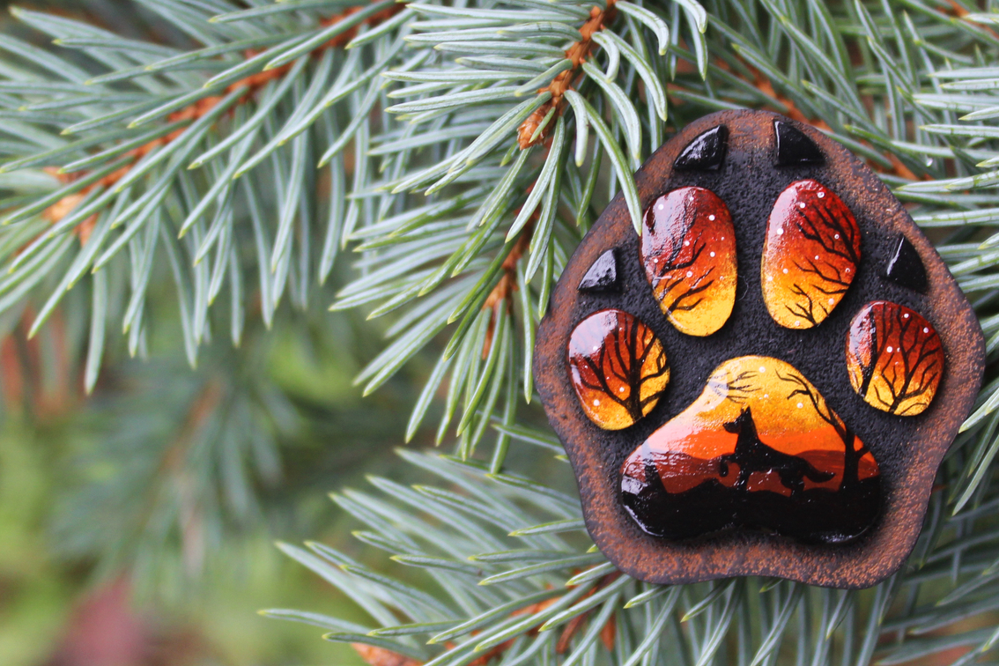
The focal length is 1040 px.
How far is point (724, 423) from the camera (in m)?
0.109
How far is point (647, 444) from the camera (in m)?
0.110
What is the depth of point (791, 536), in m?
0.112
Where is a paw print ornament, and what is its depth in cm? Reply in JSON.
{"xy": [758, 365], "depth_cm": 11.0}
